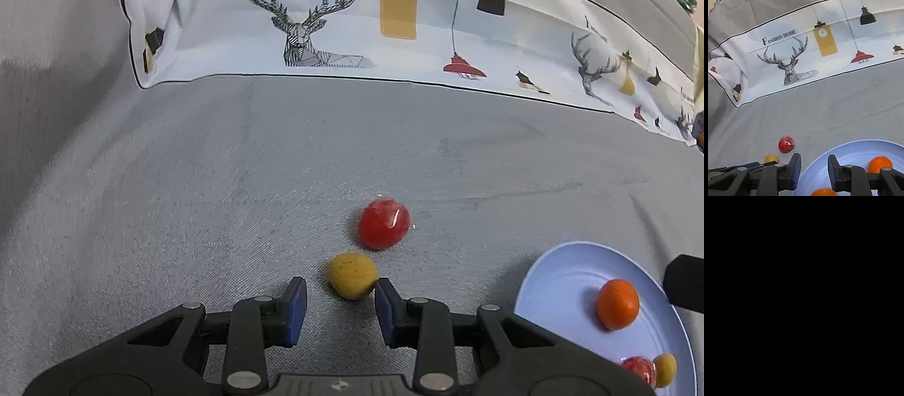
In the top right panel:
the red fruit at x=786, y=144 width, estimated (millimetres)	33
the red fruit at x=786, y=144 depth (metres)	0.32
